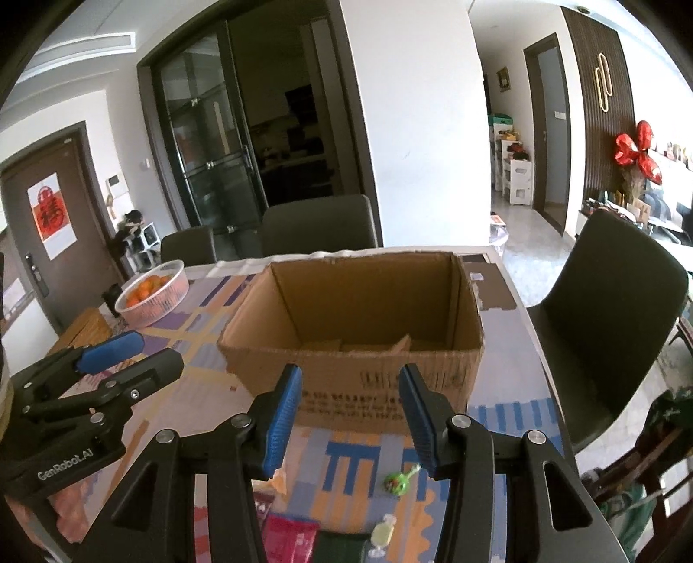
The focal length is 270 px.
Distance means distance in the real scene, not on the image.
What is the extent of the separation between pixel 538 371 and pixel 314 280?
1.078ft

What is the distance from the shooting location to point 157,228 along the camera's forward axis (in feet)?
5.73

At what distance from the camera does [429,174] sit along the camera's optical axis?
3.847 feet

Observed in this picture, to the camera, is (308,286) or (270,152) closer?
(308,286)

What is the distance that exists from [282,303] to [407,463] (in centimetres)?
25.7

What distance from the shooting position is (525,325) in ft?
1.18

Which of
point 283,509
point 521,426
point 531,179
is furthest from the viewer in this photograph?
point 531,179

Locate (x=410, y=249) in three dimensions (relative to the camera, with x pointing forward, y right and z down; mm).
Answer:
(618, 142, -116)

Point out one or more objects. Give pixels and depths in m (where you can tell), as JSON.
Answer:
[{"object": "open cardboard box", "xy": [355, 377], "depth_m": 0.205}, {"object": "pale green lollipop", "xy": [381, 535]}, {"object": "red packet", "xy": [288, 537]}]

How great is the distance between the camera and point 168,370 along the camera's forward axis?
4.57 inches

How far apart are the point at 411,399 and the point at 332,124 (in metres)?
1.58

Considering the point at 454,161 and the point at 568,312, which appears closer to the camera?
the point at 568,312

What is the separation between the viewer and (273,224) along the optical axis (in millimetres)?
815

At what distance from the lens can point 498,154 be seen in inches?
114.93

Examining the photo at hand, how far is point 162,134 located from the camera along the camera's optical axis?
1.33m

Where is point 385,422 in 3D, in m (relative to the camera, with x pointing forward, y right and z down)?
(0.252, 0.035, 0.127)

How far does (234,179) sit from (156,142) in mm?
778

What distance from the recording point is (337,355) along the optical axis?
0.630 ft
